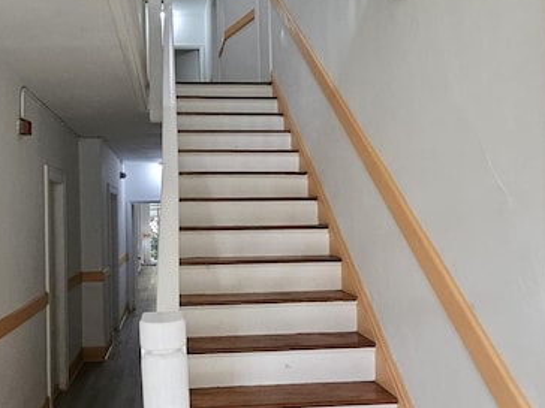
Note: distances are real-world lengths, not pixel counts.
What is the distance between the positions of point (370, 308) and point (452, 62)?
45.0 inches

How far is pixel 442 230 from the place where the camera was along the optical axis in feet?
5.96

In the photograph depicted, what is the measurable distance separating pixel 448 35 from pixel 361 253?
3.62 feet

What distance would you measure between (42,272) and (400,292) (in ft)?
9.23

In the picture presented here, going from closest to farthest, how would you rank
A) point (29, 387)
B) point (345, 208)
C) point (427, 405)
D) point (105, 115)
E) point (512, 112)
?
point (512, 112)
point (427, 405)
point (345, 208)
point (29, 387)
point (105, 115)

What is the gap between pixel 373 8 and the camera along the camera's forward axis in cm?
240

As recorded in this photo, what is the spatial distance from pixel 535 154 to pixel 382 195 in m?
0.91

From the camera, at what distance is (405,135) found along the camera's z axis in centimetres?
209

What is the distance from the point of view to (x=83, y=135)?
210 inches

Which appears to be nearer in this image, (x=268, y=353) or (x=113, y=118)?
(x=268, y=353)

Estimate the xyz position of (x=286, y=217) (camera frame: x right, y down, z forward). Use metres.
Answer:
(0.08, 0.08, 3.19)

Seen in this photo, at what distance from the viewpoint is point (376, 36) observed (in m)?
2.37

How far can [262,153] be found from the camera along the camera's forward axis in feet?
11.8

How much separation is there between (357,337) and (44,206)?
103 inches

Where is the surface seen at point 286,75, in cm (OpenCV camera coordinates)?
(10, -97, 412)

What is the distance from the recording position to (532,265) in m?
1.40

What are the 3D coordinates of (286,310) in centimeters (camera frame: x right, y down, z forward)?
(6, 49, 250)

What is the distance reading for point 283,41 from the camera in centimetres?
422

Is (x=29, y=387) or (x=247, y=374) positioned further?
(x=29, y=387)

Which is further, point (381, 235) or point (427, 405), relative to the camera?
point (381, 235)

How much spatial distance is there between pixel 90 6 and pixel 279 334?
5.41 ft

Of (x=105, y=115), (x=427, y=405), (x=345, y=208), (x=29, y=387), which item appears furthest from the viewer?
(x=105, y=115)

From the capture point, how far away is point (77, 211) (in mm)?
5443
